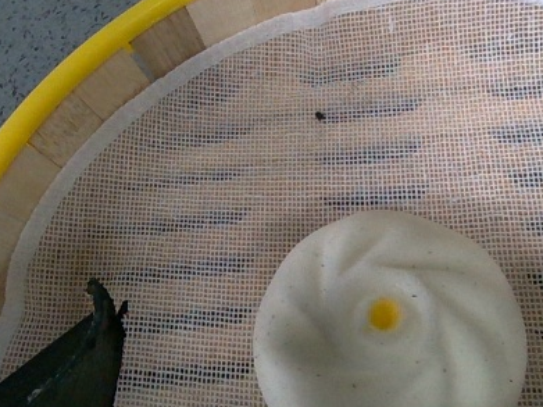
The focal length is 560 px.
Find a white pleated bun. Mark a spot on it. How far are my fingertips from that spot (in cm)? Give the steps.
Where the fingertips would meet: at (343, 324), depth: about 10.2 cm
White pleated bun: at (389, 347), depth: about 10.2 cm
Forward = object depth - fingertip depth = 10.2 - 10.2 = 0.0 cm
Right of the fingertips: about 0.8 cm
Down from the fingertips: about 0.4 cm
Distance = sqrt(forward^2 + right^2 + down^2) = sqrt(0.0^2 + 0.8^2 + 0.4^2) = 0.9 cm
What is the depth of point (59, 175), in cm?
14.5
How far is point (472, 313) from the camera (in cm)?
10.6
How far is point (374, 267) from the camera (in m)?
0.110
